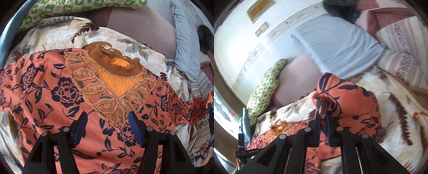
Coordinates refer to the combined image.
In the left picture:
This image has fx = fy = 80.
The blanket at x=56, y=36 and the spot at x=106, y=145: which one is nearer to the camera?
It looks like the spot at x=106, y=145 is nearer.
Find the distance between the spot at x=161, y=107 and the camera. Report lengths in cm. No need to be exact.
The spot at x=161, y=107 sits about 23 centimeters away.
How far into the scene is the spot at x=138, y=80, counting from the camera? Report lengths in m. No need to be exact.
Looks like 0.23 meters.
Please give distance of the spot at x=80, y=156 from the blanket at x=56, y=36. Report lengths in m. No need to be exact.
About 0.38 meters.
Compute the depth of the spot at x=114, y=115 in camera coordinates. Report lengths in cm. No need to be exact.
Close to 18 centimeters.
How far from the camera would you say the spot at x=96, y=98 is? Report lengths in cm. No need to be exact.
Close to 18 centimeters.
